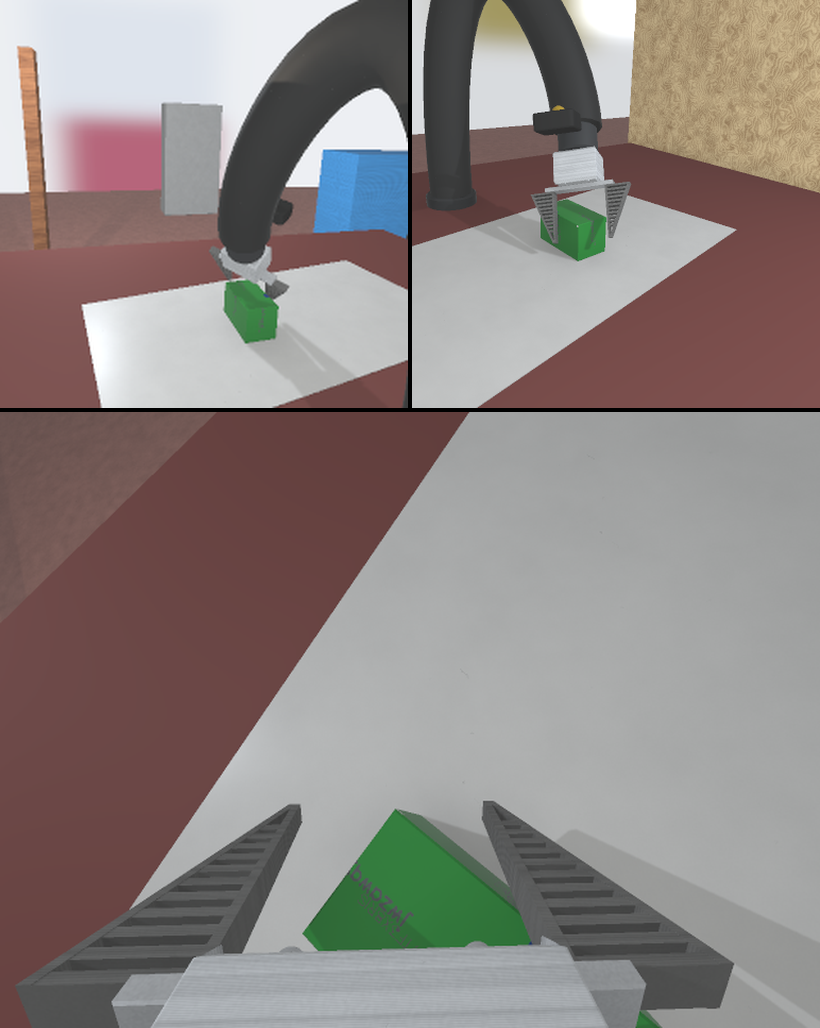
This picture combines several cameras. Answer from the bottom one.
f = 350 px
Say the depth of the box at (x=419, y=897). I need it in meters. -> about 0.113 meters
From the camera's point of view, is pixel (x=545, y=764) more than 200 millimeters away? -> no
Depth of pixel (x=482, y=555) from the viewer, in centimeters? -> about 21.7 centimeters
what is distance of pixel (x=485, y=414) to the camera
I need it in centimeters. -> about 25.3 centimeters
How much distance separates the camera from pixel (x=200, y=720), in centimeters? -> about 22.2 centimeters
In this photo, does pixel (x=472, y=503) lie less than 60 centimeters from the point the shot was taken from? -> yes
